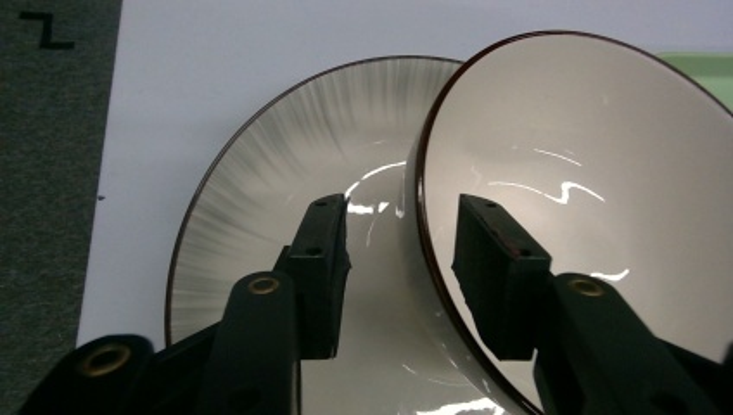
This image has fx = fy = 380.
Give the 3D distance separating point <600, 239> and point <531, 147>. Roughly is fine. Just about 64 millimeters.
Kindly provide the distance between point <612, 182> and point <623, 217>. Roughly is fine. About 20 millimeters apart.
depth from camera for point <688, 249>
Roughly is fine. 191 millimeters.
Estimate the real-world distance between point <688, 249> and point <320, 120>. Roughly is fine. Close to 210 millimeters.
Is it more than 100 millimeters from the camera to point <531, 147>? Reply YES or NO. YES.
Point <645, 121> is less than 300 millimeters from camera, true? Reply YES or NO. YES.
